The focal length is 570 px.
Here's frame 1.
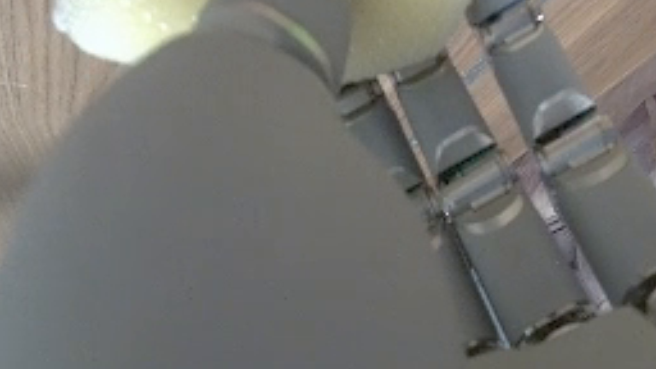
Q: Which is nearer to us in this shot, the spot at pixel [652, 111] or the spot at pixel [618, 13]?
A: It looks like the spot at pixel [618, 13] is nearer.
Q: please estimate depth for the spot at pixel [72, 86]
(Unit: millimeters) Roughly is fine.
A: The depth is 348 mm.
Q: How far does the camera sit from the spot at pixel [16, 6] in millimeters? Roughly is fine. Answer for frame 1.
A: I'd say 283 mm.
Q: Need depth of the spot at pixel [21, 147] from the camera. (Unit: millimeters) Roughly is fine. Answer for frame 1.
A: 390 mm or so.
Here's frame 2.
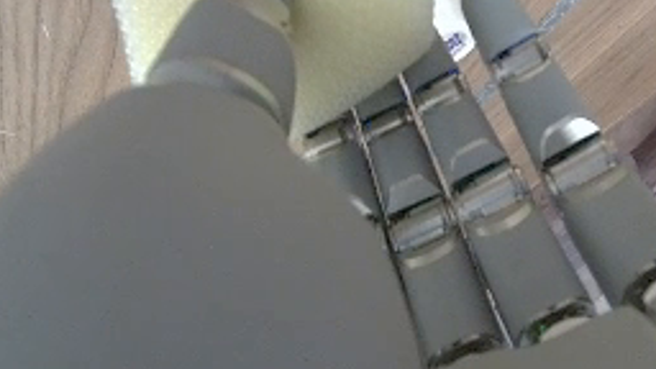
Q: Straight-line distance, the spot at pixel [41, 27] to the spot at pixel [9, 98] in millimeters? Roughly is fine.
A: Roughly 55 mm in a straight line.
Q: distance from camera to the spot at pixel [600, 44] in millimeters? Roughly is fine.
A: Around 438 mm.
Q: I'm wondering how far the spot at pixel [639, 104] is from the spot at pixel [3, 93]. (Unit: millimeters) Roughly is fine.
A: The distance is about 567 mm.
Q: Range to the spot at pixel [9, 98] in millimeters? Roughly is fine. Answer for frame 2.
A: About 319 mm.
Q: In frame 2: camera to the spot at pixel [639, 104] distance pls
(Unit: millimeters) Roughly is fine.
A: It's about 584 mm away.
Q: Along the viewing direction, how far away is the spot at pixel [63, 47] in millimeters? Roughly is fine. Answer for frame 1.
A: Roughly 316 mm from the viewpoint.
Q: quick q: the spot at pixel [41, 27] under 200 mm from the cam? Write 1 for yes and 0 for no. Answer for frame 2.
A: 0
